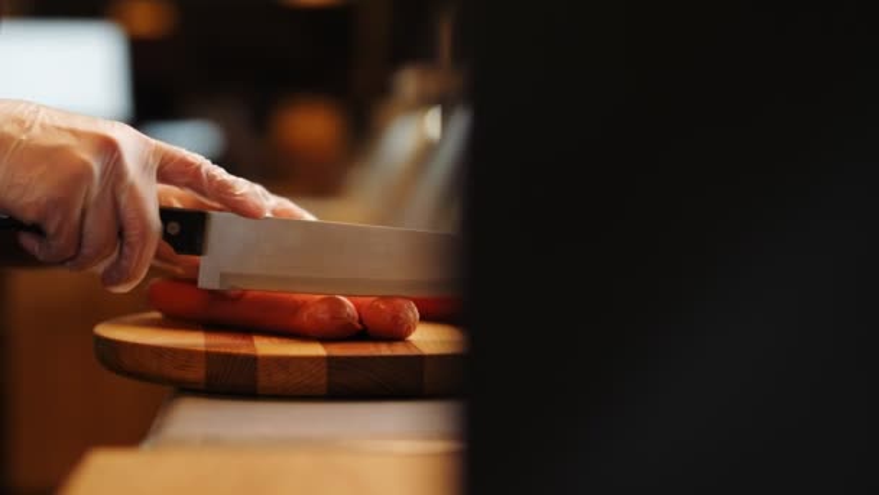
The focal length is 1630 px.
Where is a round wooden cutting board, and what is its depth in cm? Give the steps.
Location: (282, 361)
Edge pixels: (94, 346), (461, 369)
Size in the image = sqrt((461 - 94)^2 + (369 - 346)^2) = 368 px
Physical size: about 21.5 cm
Distance = focal length * physical size / size in the image = 1630 * 21.5 / 368 = 95.2 cm
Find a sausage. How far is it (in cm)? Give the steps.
Location: (256, 309)
Edge pixels: (148, 295), (359, 322)
Size in the image = sqrt((359 - 148)^2 + (322 - 295)^2) = 213 px
Physical size: about 13.4 cm
Distance = focal length * physical size / size in the image = 1630 * 13.4 / 213 = 102.5 cm
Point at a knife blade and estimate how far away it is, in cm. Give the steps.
Location: (312, 254)
Edge pixels: (162, 236), (457, 268)
Size in the image = sqrt((457 - 162)^2 + (268 - 236)^2) = 297 px
Physical size: about 18.7 cm
Distance = focal length * physical size / size in the image = 1630 * 18.7 / 297 = 102.6 cm
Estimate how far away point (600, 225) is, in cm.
58.0
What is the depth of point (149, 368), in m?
0.980
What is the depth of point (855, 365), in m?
0.596
